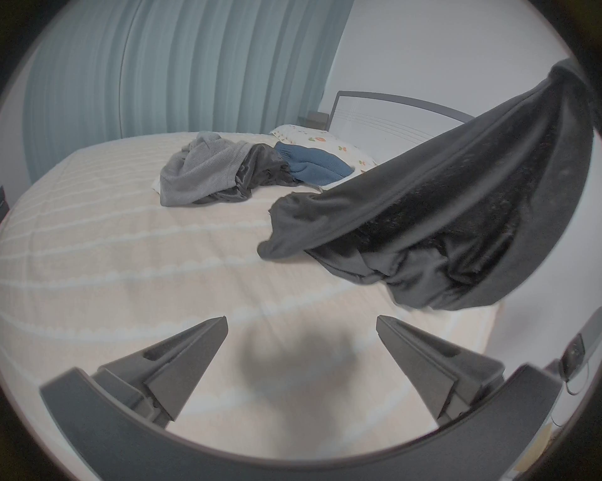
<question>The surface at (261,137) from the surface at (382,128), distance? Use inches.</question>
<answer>28.0 in</answer>
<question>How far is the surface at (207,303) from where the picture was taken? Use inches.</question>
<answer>6.2 in</answer>
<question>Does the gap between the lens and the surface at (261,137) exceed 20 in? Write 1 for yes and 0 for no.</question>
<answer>1</answer>
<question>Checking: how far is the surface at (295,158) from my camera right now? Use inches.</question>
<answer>15.7 in</answer>
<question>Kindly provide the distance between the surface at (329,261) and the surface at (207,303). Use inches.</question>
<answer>6.6 in</answer>
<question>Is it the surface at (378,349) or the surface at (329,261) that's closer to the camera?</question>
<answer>The surface at (378,349)</answer>
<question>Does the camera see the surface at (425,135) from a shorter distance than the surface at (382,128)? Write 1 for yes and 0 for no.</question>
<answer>1</answer>
